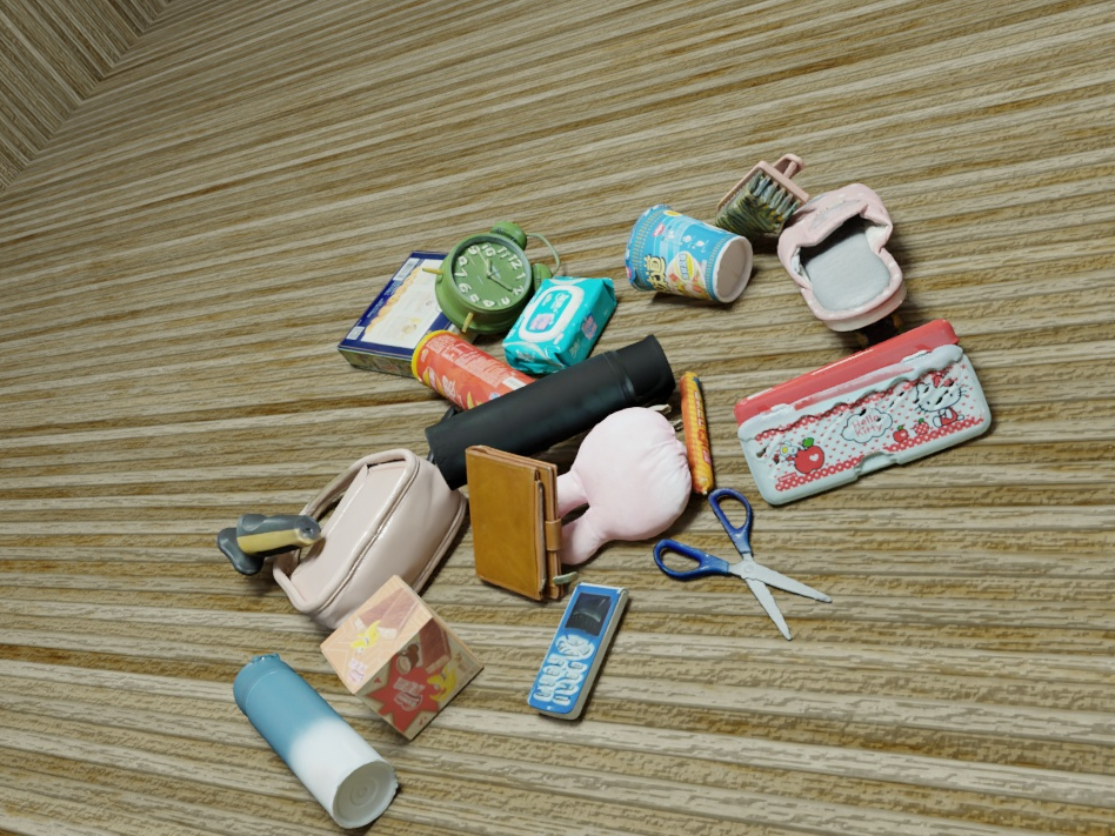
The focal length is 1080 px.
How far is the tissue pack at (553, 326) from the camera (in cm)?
121.9
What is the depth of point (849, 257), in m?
1.024
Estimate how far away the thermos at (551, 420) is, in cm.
106.1
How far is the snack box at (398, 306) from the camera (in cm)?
136.8
